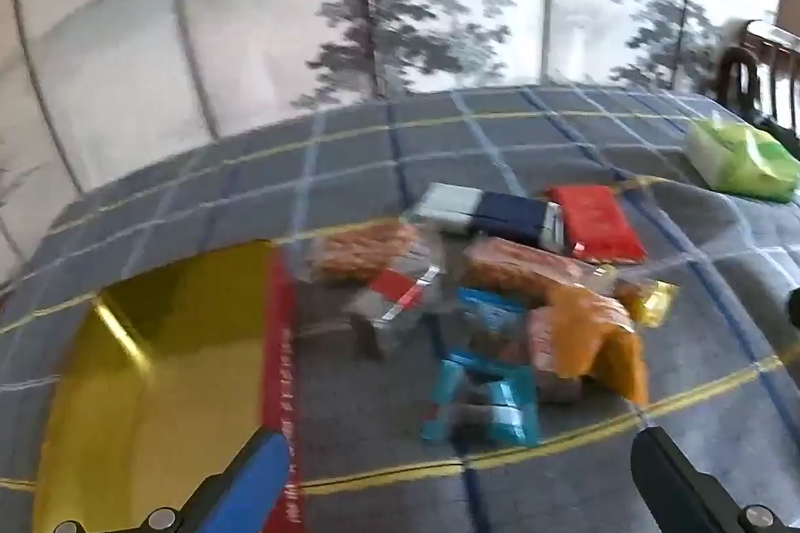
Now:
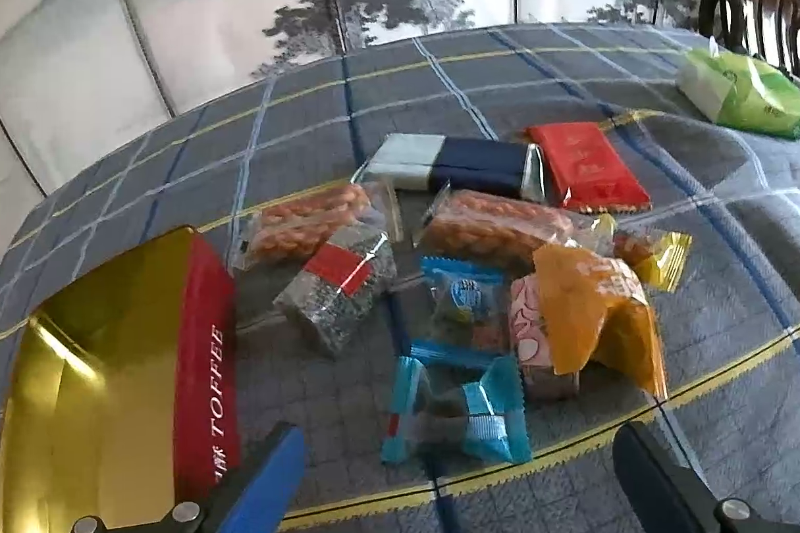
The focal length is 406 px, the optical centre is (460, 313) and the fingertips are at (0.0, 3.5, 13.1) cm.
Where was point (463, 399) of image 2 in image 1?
[490, 393]
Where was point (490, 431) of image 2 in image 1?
[509, 418]
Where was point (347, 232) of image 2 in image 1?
[403, 262]
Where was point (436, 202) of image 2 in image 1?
[472, 245]
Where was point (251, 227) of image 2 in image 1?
[314, 249]
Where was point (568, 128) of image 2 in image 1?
[583, 190]
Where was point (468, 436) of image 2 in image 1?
[492, 422]
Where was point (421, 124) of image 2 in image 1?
[458, 175]
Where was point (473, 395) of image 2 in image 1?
[497, 391]
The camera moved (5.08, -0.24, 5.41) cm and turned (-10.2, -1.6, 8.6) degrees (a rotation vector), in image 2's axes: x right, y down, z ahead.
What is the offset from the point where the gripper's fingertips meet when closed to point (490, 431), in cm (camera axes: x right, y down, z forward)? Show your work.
In image 1: (509, 418)
Lens distortion: too large to triangulate
Depth ≈ 14.8 cm
Right of the camera ≈ 1.1 cm
Down from the camera ≈ 4.5 cm
Offset = (right, down, depth) - fingertips = (1.1, 4.5, 14.8) - (0.0, 3.5, 13.1) = (1.1, 1.0, 1.7) cm
Between the fingers? maybe
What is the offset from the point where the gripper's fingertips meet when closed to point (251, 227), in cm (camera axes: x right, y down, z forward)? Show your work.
In image 1: (314, 249)
Lens distortion: too large to triangulate
Depth ≈ 23.3 cm
Right of the camera ≈ -13.5 cm
Down from the camera ≈ -5.5 cm
Offset = (right, down, depth) - fingertips = (-13.5, -5.5, 23.3) - (0.0, 3.5, 13.1) = (-13.5, -9.0, 10.2) cm
Between the fingers? no
